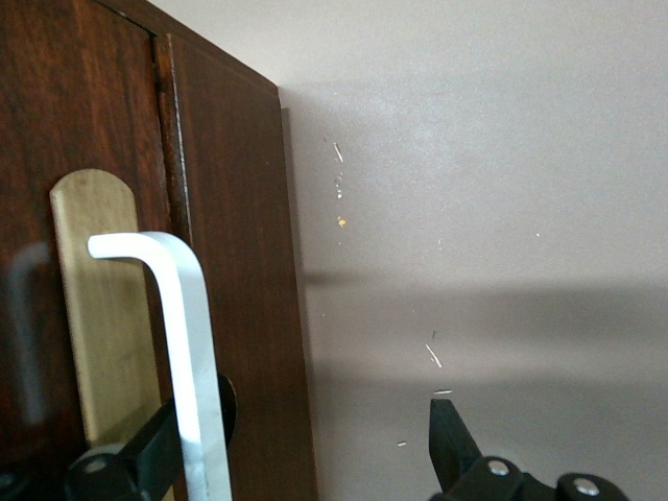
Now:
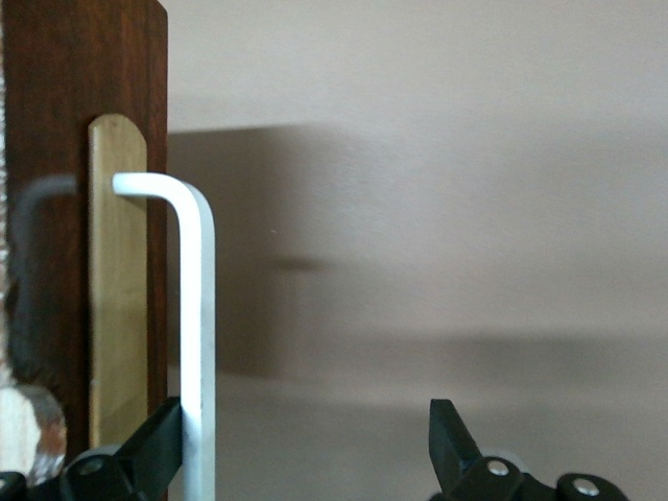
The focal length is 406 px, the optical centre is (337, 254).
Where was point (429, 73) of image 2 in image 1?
out of view
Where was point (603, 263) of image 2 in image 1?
out of view
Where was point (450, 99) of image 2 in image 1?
out of view
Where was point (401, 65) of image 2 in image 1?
out of view
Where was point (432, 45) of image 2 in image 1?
out of view
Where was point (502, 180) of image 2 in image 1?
out of view
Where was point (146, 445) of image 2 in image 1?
on the gripper
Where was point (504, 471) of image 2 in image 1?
on the gripper
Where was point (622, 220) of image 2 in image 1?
out of view
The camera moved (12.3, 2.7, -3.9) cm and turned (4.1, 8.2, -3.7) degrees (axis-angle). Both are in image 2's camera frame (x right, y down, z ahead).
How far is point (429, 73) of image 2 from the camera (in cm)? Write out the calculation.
In image 1: out of view, so can't triangulate
Depth ≈ 26.1 cm
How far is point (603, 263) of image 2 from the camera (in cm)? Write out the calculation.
In image 1: out of view, so can't triangulate
Depth ≈ 24.6 cm
